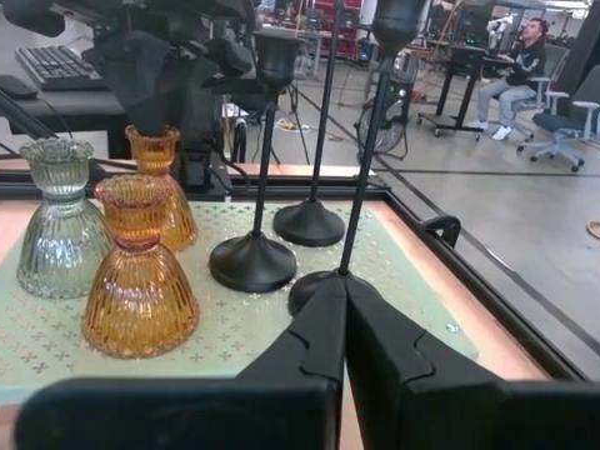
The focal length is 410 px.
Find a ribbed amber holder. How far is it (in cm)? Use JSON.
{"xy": [143, 308], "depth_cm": 22.6}
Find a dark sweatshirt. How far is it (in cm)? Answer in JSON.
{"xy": [528, 56], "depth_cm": 501.1}
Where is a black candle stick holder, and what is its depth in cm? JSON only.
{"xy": [250, 263], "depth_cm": 29.5}
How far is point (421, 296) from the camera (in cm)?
31.2
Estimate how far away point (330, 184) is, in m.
0.814
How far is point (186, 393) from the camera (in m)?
0.035
